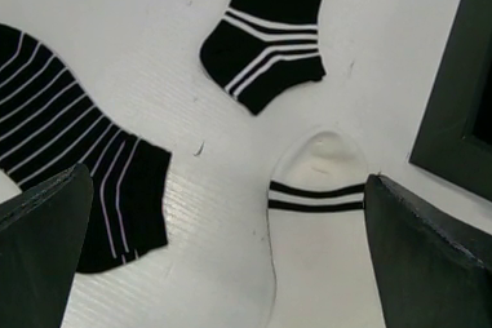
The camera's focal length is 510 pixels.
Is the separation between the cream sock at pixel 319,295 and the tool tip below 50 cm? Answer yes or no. yes
